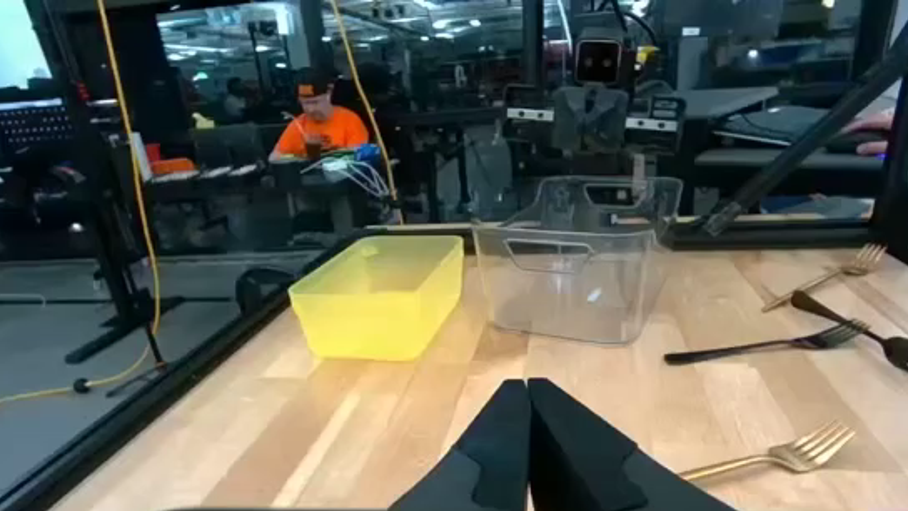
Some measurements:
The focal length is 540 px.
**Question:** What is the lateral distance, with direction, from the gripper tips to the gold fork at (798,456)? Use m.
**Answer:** right 0.193 m

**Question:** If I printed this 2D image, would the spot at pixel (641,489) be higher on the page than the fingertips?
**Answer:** no

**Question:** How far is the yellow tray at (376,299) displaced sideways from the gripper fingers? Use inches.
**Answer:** left 3.7 in

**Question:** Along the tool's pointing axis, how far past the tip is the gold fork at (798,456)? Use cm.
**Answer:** 18.7 cm

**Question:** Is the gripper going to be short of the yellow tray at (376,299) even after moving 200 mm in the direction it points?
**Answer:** yes

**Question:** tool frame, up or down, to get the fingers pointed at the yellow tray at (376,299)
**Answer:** down

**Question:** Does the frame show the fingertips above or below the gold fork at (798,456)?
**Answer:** above

